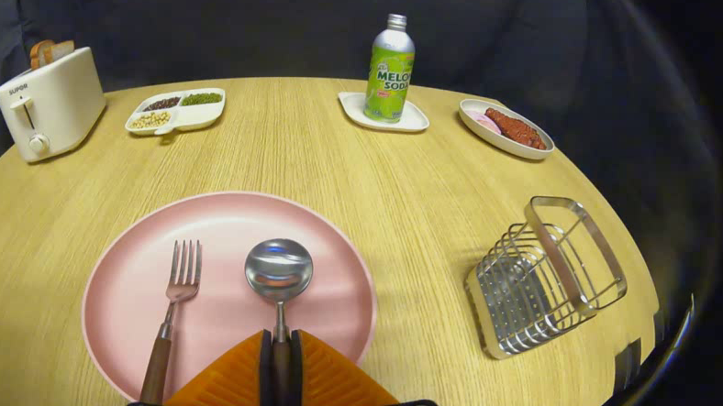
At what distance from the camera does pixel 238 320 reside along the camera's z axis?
0.610ft

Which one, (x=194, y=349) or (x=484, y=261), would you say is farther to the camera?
(x=484, y=261)

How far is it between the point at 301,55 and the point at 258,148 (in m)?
0.443

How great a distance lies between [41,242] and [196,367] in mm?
243

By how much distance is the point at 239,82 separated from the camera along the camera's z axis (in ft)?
1.869

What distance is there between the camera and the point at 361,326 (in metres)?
0.189

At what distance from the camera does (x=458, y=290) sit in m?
0.252

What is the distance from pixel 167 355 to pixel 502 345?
23.2 centimetres

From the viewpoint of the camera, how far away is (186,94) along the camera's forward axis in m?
0.453

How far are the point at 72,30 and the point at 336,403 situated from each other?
1054 millimetres

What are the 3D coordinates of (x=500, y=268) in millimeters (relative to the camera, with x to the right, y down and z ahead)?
(115, 56, 219)

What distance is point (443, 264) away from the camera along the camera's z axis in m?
0.273

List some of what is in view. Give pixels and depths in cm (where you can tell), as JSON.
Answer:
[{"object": "holder", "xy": [545, 279]}, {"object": "worktop", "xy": [283, 137], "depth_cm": 40.4}, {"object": "fork", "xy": [157, 362], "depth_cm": 12.0}, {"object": "spoon", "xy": [280, 273]}, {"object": "plate", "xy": [229, 220], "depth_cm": 25.3}]

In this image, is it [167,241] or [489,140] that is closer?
[167,241]

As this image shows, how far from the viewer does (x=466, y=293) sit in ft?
0.819

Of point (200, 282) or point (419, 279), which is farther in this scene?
point (419, 279)

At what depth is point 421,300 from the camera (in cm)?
23.7

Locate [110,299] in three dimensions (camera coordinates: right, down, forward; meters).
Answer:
(-0.181, 0.084, 0.154)
